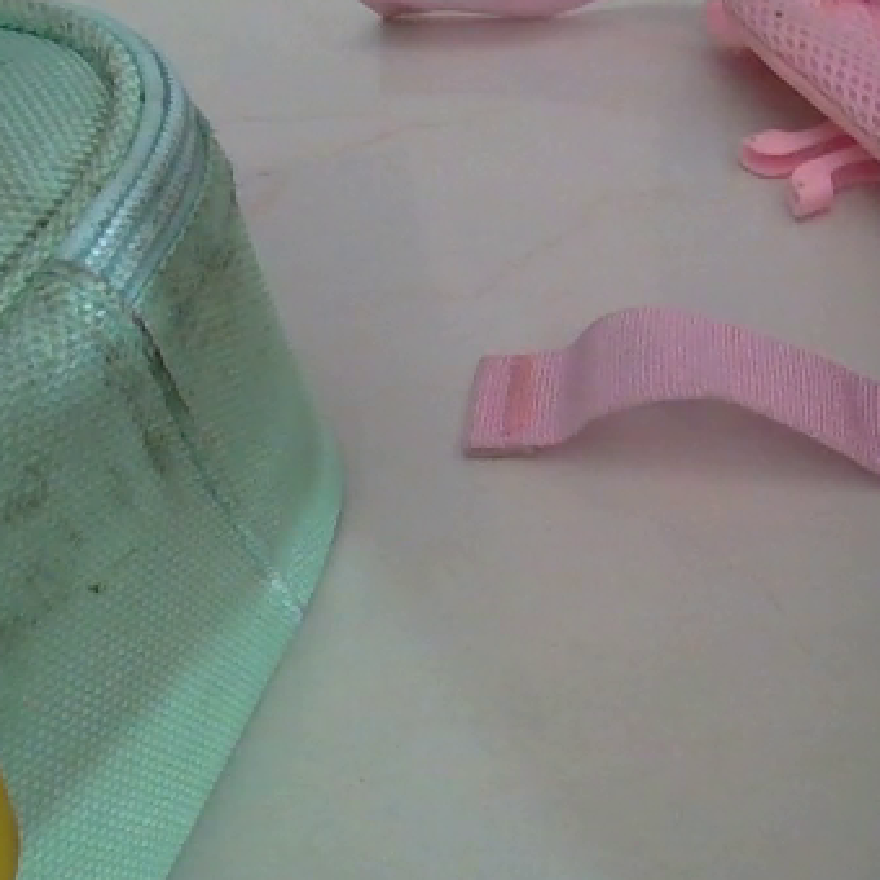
To touch the bag at pixel (9, 464), the robot must shift its gripper 5.7 cm left, 1.8 cm up and 3.1 cm forward.
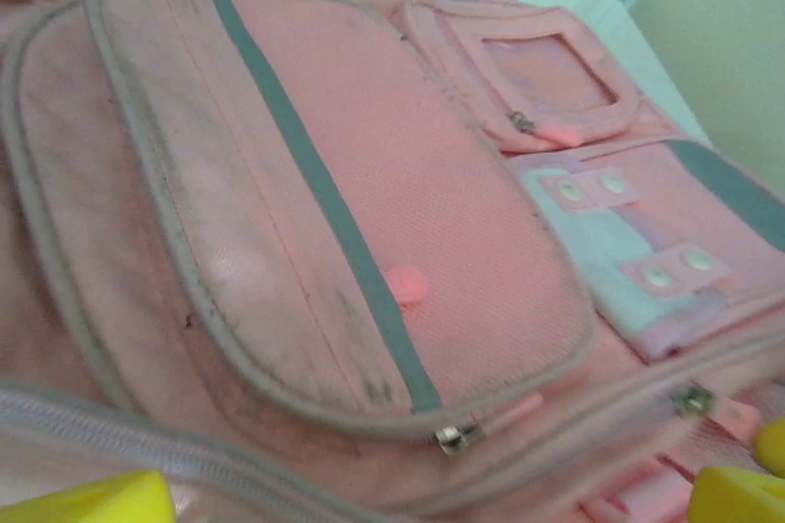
To touch the backpack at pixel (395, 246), the robot must shift its gripper 1.3 cm left, 0.1 cm up and 12.4 cm forward.
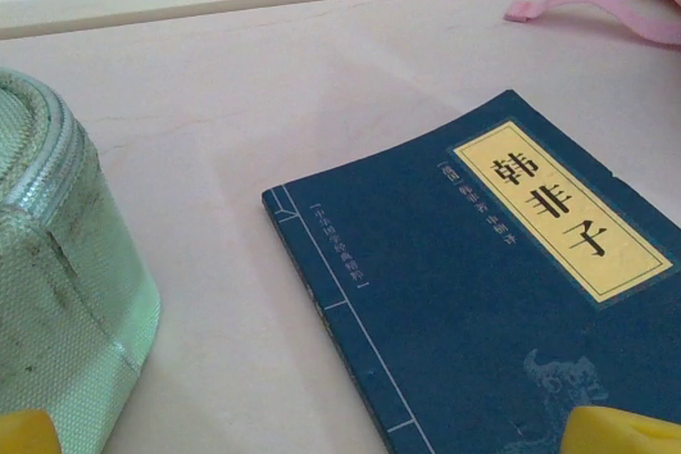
To touch the pink strap at pixel (662, 31), the robot must shift its gripper 21.9 cm right, 5.3 cm up and 26.9 cm forward.
